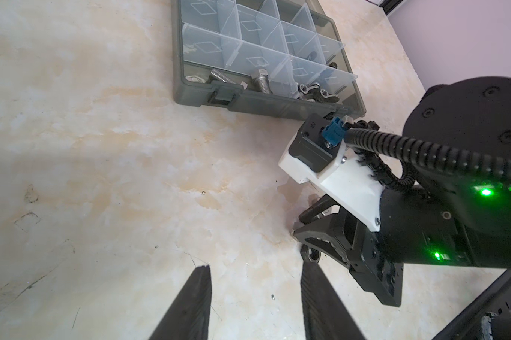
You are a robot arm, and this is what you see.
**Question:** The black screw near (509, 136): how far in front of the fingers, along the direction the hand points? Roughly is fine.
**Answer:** The black screw near (509, 136): 3 centimetres.

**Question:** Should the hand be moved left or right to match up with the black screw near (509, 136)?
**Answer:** Right for the black screw near (509, 136).

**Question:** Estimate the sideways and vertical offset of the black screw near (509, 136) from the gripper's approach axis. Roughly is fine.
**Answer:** Shift 11 centimetres right and 4 centimetres up.

